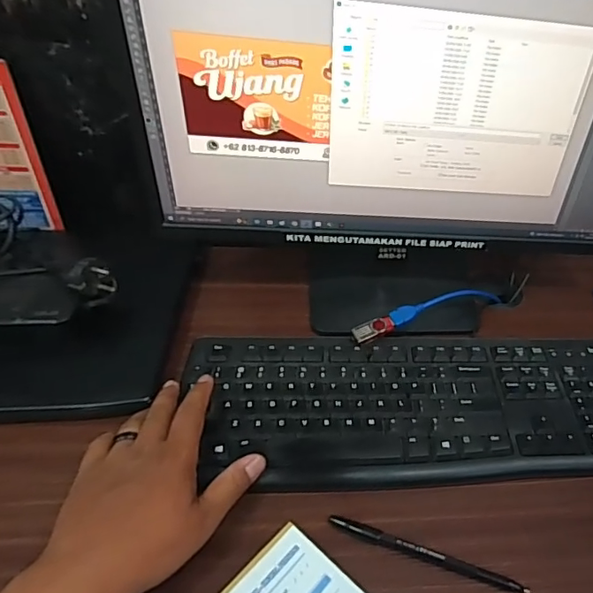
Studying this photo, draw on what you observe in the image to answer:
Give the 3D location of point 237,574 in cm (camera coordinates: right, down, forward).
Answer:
(-3.4, 19.2, 36.7)

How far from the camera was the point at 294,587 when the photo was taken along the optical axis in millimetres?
355

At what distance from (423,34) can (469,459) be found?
1.175 ft

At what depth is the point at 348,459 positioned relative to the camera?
0.410 metres

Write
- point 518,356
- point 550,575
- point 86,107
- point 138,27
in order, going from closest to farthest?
1. point 550,575
2. point 138,27
3. point 518,356
4. point 86,107

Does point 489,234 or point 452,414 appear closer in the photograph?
point 452,414

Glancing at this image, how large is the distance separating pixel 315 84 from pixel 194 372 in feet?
0.915

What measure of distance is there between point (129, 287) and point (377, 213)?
35.3 centimetres

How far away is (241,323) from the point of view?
1.828 feet

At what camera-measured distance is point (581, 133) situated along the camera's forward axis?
1.390 feet

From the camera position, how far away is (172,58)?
1.395 ft

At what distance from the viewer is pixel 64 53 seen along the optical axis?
54.9 cm

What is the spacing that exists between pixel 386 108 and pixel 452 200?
0.386 ft

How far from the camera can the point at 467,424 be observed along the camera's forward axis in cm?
42.0

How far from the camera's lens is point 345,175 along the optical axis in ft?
1.565

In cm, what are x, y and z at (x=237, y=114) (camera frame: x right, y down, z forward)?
(-4.5, -16.2, 45.0)

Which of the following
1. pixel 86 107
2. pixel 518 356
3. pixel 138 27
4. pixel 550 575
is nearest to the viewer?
pixel 550 575

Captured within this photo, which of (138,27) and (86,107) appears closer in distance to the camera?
(138,27)

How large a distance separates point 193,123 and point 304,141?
0.320 feet

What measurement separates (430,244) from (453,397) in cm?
17.0

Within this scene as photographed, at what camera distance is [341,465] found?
16.12 inches

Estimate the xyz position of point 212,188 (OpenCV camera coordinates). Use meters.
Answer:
(-0.073, -0.106, 0.504)

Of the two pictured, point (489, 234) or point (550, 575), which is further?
point (489, 234)
